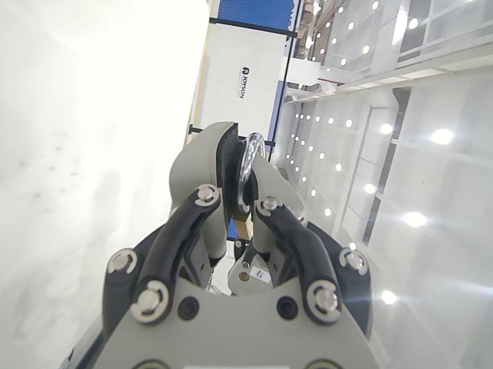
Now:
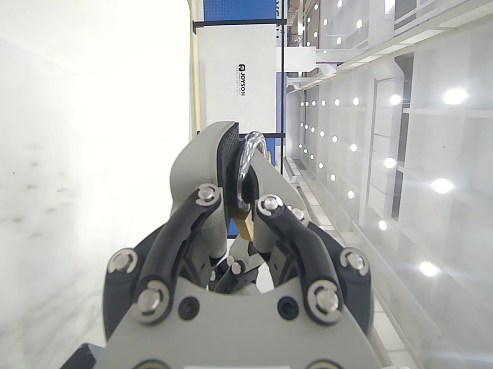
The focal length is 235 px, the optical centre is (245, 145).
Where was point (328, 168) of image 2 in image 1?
[311, 183]
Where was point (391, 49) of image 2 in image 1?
[391, 80]
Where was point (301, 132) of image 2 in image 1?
[291, 143]
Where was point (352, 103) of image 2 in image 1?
[345, 124]
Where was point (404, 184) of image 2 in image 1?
[380, 211]
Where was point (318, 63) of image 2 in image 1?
[319, 79]
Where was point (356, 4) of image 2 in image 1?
[367, 30]
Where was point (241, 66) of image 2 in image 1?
[245, 69]
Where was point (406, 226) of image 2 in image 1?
[375, 252]
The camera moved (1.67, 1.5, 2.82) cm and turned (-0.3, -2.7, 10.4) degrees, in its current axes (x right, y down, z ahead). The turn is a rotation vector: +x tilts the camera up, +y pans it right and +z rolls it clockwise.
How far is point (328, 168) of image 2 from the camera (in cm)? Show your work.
Same point in image 1: (311, 183)
Lens distortion: small
With the camera's turn undone = (311, 183) rotated by (0.3, 2.7, -10.4) degrees = (329, 169)
Disparity in x = 329 - 328 = 1 px, too small to triangulate
Depth by eye: about 956.7 cm
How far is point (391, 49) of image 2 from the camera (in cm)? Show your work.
Same point in image 1: (391, 80)
Lens distortion: small
With the camera's turn undone = (391, 80) rotated by (0.3, 2.7, -10.4) degrees = (392, 50)
Disparity in x = 392 - 391 = 1 px, too small to triangulate
Depth by eye: about 575.7 cm
